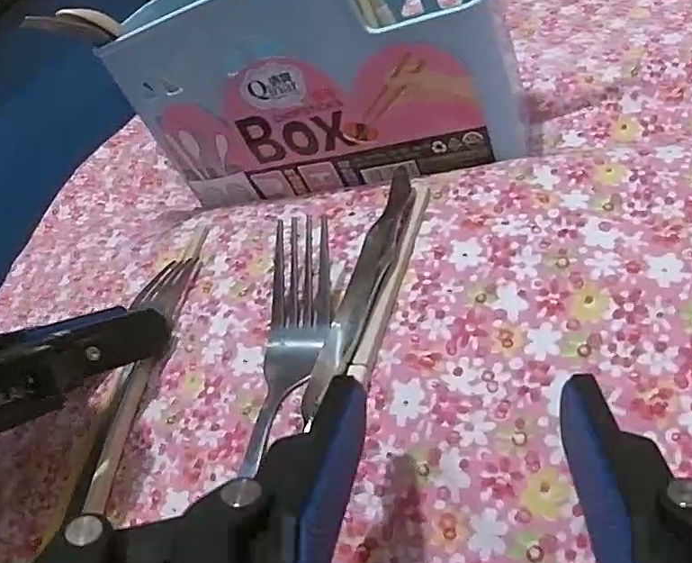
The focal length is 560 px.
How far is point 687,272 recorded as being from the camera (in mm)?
143

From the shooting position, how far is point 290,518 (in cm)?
8.1

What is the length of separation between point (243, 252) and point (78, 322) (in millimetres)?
84

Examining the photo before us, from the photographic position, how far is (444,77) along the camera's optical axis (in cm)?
20.2

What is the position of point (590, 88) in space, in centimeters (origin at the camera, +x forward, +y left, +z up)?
(24.0, -11.8, 9.5)

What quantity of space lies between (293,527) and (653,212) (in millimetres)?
155

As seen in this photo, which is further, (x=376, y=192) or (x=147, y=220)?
(x=147, y=220)

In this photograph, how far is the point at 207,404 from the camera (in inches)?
7.70

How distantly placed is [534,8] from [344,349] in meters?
0.276

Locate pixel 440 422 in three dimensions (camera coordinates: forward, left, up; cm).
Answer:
(14.9, -2.5, -4.0)

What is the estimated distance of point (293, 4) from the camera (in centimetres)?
19.0

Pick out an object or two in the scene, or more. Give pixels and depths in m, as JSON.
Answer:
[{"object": "metal fork", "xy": [171, 273], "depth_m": 0.263}, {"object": "light blue utensil box", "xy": [324, 93], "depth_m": 0.220}, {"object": "knife", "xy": [369, 282], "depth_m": 0.200}]

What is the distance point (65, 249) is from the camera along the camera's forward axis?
34.9 cm

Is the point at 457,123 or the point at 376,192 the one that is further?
the point at 376,192

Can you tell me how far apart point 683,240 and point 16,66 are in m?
0.670

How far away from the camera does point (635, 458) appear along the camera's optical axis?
81mm

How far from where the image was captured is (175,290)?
0.818 ft

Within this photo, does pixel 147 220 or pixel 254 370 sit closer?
pixel 254 370
